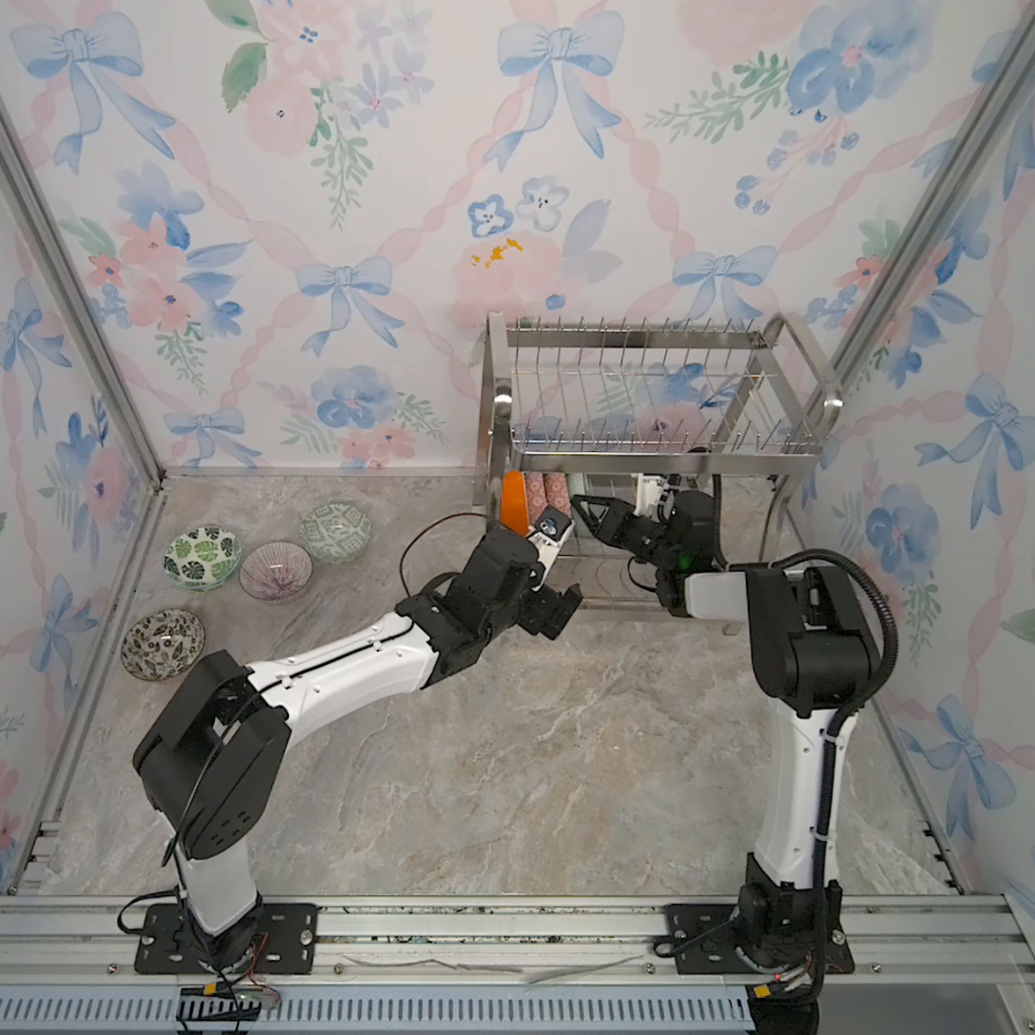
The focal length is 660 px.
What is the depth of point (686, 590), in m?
0.837
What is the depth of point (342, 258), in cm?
95.6
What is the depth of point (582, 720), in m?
0.928
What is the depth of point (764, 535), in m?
0.897
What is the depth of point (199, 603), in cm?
105.0
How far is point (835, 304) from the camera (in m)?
1.009
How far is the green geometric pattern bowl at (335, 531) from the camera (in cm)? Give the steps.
Edges: (312, 554), (358, 508)
Actual span ~ 10.8 cm
Span in pixels = sqrt((358 - 312)**2 + (554 - 508)**2) = 65 px
Distance = focal length * actual span / span in pixels = 660 * 10.8 / 65 = 109.7 cm
